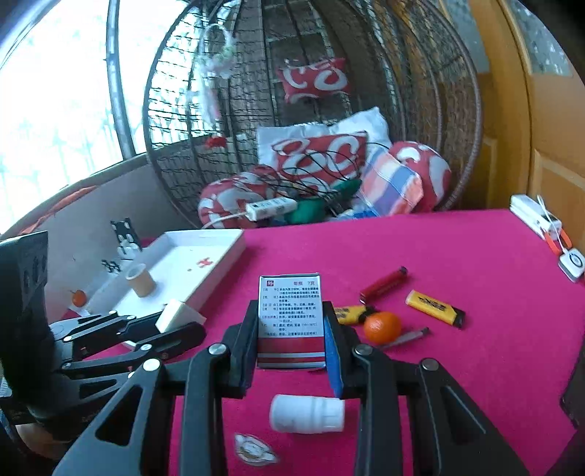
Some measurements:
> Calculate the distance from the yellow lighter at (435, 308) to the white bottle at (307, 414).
Around 18.6 centimetres.
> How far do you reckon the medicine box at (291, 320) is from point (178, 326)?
Around 9.0 centimetres.
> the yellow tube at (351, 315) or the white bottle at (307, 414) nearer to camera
The white bottle.
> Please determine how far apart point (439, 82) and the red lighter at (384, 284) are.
Around 68.4 centimetres.
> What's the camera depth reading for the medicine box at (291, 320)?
Around 10.4 centimetres.
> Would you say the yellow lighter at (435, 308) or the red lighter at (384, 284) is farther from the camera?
The red lighter.
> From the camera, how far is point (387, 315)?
Around 21.2 centimetres.
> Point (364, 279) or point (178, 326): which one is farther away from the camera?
Point (364, 279).
